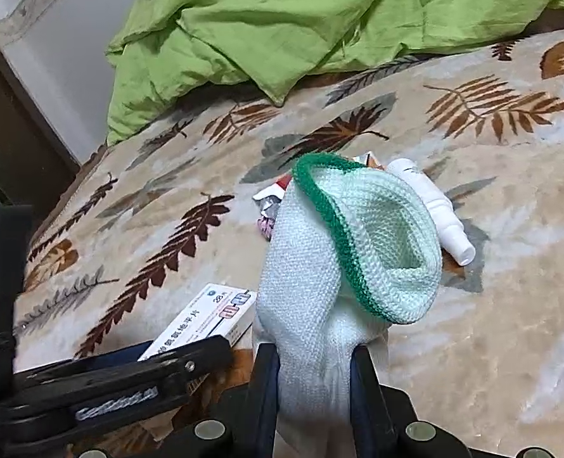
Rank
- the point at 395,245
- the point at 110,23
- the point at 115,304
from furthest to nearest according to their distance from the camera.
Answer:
the point at 110,23
the point at 115,304
the point at 395,245

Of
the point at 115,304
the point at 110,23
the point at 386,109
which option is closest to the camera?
the point at 115,304

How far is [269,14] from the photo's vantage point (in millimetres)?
497

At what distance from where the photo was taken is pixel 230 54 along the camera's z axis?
528mm

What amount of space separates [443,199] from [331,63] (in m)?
0.370

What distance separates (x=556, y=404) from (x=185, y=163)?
1.626ft

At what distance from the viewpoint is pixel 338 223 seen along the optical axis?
0.102 m

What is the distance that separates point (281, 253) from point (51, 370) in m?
0.167

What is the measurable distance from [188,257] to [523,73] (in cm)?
40.9

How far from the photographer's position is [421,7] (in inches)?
18.70

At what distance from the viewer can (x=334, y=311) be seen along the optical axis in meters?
0.109

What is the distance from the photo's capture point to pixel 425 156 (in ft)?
1.026

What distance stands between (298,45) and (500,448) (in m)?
0.530

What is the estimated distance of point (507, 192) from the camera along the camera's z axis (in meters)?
0.240

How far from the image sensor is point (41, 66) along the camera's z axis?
0.994 m

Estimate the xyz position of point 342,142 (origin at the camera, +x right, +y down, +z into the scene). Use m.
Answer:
(0.061, -0.090, 0.390)

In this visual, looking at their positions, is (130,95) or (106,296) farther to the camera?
(130,95)

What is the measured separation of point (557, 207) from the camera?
8.18 inches

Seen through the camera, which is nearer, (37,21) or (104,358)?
(104,358)

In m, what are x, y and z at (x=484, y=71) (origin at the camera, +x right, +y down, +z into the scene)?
(0.235, -0.192, 0.389)

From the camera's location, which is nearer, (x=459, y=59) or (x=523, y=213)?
(x=523, y=213)

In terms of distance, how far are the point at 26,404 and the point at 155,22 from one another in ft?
2.057

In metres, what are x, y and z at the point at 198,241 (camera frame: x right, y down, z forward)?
(-0.079, 0.011, 0.361)
